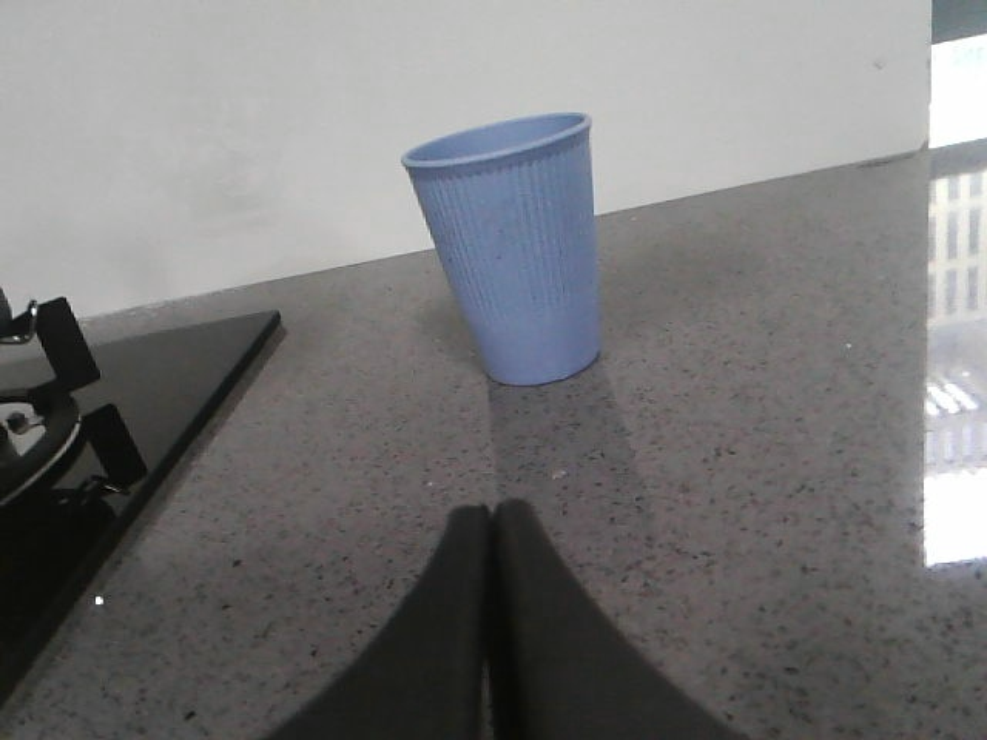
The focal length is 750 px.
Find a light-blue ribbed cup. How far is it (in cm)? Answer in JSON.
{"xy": [512, 248], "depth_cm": 30.0}
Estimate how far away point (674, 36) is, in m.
0.526
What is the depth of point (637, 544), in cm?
23.2
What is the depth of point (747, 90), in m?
0.536
